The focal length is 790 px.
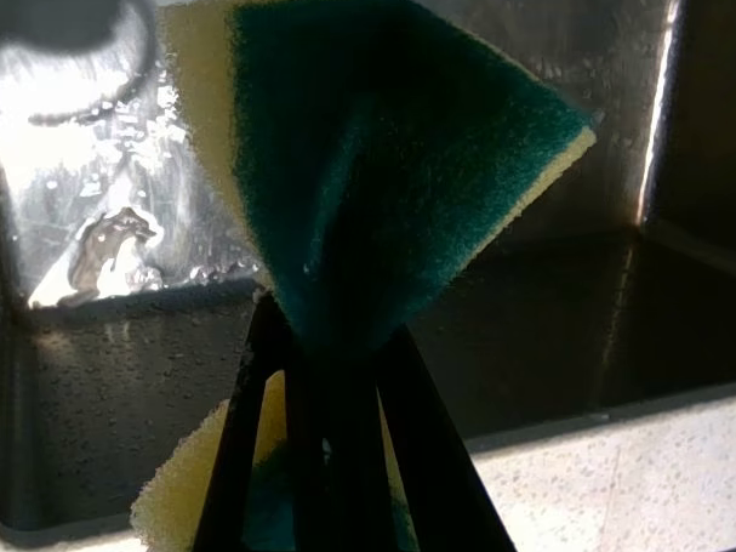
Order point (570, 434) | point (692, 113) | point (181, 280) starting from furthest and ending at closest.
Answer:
point (692, 113) > point (181, 280) > point (570, 434)

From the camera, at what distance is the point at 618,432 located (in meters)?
0.39

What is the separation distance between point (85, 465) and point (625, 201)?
0.46m

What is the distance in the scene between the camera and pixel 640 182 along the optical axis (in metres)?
0.64

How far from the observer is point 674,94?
62.5 cm

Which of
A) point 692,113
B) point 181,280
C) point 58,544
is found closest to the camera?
point 58,544

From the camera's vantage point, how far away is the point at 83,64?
0.45 m

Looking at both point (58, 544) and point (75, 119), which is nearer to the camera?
point (58, 544)

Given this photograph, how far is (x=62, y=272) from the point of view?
0.46 meters

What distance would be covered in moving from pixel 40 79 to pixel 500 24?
312 mm

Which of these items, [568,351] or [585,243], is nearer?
[568,351]

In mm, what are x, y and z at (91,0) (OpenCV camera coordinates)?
(-160, -159, 450)

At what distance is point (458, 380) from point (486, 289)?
13.8 cm

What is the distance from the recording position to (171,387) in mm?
405

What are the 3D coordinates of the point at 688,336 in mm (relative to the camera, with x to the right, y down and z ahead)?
(183, 37, 487)

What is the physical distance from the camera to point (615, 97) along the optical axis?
0.62m

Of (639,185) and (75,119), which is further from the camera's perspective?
(639,185)

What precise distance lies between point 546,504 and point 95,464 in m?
0.21

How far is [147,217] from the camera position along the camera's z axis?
0.48m

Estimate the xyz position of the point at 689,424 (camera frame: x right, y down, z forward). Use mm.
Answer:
(157, 75, 413)

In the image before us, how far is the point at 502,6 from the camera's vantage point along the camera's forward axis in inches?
22.72

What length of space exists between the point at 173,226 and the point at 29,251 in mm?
90

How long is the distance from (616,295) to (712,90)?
168 millimetres
